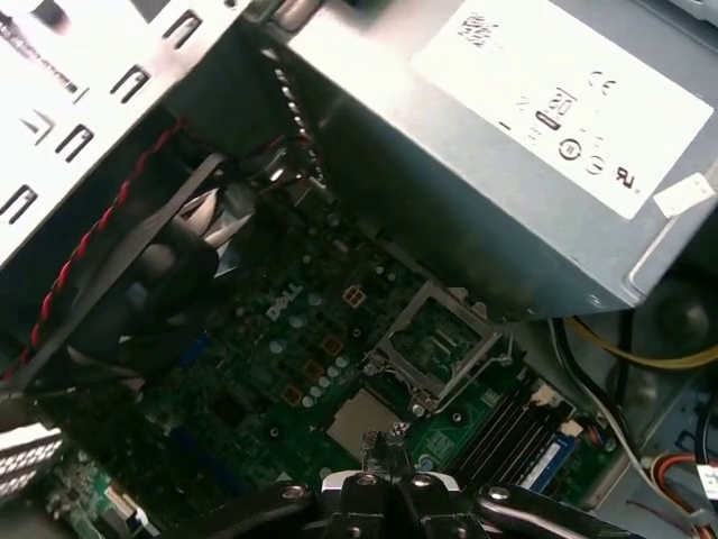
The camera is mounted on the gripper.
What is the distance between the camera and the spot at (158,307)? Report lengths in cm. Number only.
16.7
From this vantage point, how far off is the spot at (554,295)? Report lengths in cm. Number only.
15.7
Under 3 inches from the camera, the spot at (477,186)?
no
